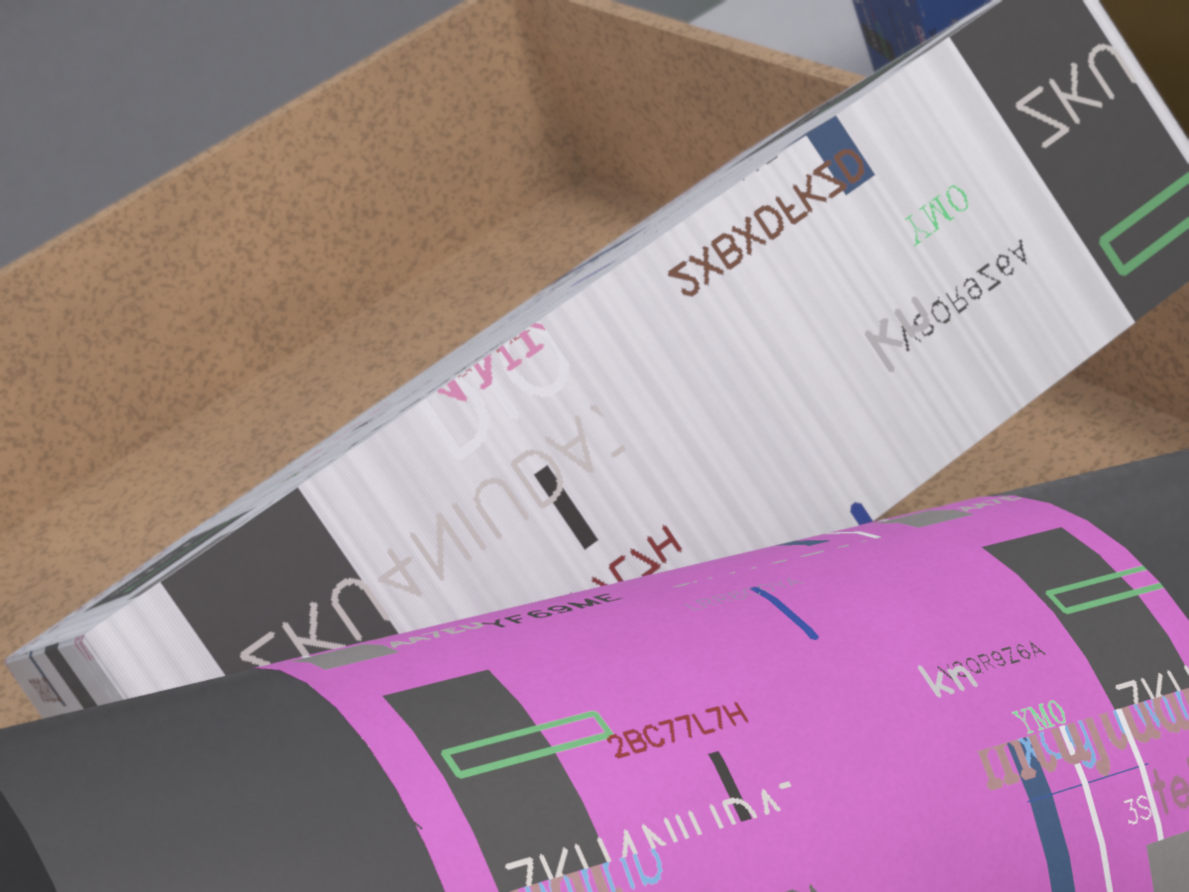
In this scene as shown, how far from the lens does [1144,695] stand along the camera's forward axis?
32.8 centimetres

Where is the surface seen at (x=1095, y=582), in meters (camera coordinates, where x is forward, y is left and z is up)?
(0.339, -0.066, -0.018)

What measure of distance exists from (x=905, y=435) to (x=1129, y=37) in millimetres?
208

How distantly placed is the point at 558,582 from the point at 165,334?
0.399 metres

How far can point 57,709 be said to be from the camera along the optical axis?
0.506 meters

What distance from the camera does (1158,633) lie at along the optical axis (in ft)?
1.098

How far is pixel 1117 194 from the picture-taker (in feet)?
1.491

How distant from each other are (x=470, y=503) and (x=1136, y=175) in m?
0.137

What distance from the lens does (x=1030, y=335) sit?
0.446 meters

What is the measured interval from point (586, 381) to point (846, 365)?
1.84 inches

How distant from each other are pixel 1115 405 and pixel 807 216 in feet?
0.740

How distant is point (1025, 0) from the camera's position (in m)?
0.453

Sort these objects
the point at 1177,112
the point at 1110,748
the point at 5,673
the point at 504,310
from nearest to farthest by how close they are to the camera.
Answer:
the point at 1110,748, the point at 1177,112, the point at 5,673, the point at 504,310

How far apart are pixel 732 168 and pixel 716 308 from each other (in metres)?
0.111

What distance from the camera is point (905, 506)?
2.079 feet

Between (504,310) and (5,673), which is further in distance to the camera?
(504,310)

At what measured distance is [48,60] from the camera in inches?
145.96

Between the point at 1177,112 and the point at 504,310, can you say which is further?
the point at 504,310

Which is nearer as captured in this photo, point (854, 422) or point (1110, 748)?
point (1110, 748)

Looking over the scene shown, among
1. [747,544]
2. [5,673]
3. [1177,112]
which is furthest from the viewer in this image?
[5,673]

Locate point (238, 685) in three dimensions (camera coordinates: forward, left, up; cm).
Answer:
(30.2, 4.2, -2.8)

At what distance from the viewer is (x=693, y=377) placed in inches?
16.82

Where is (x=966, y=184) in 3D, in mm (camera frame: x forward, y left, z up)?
(446, -65, 46)
